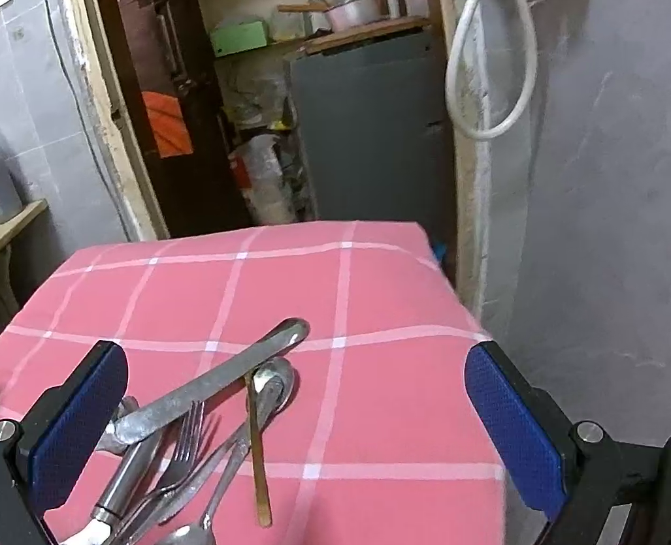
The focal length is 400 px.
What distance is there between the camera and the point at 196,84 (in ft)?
4.524

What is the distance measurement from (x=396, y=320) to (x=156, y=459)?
0.637 ft

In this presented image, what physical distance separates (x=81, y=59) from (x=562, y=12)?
0.867 meters

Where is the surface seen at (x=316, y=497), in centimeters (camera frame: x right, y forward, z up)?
(-0.7, 18.8, -11.8)

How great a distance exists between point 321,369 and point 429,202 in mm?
1039

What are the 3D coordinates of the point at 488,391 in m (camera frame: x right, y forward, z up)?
(0.041, 0.099, -0.032)

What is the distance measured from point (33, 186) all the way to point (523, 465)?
38.84 inches

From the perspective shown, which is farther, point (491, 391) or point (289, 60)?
point (289, 60)

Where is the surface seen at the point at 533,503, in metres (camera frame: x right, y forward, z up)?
(0.044, 0.070, -0.051)

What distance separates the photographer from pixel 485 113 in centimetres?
68.2

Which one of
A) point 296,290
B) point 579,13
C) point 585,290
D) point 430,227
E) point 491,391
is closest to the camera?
point 491,391

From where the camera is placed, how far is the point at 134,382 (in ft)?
0.935

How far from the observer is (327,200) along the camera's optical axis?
120.6 cm

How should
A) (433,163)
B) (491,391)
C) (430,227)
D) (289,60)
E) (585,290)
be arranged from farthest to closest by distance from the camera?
(430,227) → (433,163) → (289,60) → (585,290) → (491,391)

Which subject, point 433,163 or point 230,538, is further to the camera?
point 433,163

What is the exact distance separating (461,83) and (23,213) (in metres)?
0.949

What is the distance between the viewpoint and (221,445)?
0.745 feet

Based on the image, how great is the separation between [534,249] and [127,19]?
1.550 m

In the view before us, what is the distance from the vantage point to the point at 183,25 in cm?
127.5

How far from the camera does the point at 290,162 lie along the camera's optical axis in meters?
1.705

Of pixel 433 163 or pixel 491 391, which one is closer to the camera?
pixel 491 391

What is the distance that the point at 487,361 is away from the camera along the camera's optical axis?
102 mm

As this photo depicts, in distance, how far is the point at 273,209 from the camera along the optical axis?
5.683ft
